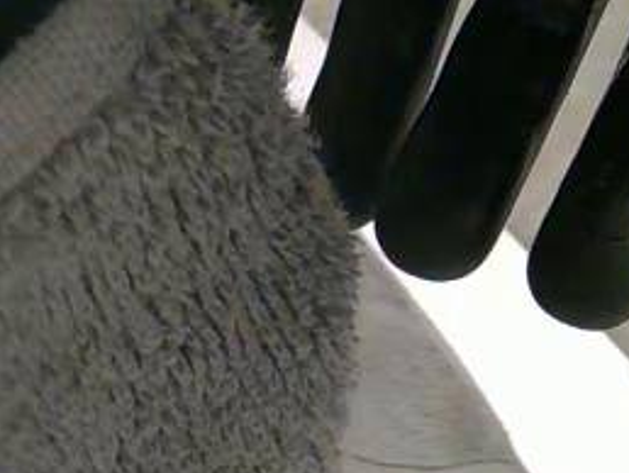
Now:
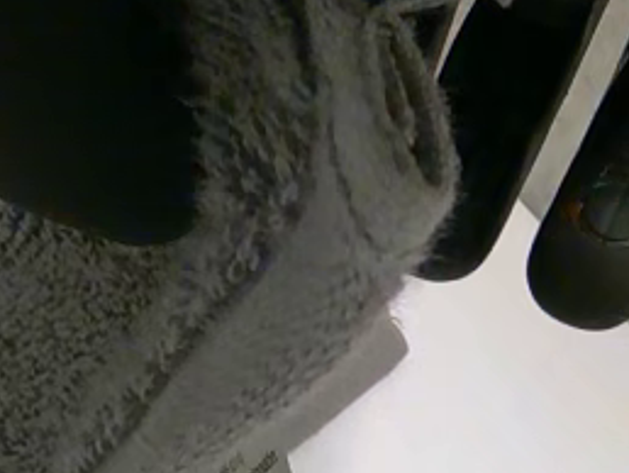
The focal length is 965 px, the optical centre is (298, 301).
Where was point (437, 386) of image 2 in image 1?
out of view
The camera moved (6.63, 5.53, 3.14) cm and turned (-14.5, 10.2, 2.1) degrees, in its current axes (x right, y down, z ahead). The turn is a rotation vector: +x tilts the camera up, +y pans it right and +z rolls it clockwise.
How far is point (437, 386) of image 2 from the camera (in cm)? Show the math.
In image 1: out of view, so can't triangulate
Estimated depth ~ 40.5 cm
